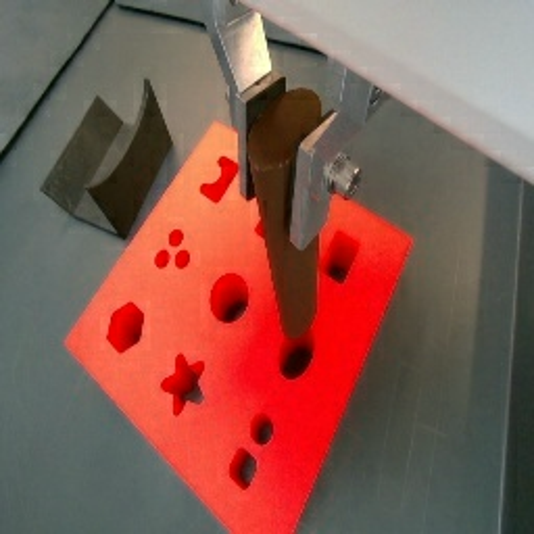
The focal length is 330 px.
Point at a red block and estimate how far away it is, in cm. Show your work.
Location: (201, 361)
Edges: (118, 264), (346, 398)
Span in pixels = sqrt((346 - 118)^2 + (398 - 264)^2) = 264 px
Physical span ≈ 22.7 cm
Distance from the camera = focal length * physical span / span in pixels = 330 * 22.7 / 264 = 28.4 cm
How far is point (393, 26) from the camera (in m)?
0.063
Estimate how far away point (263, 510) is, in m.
0.231
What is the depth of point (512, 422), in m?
0.272
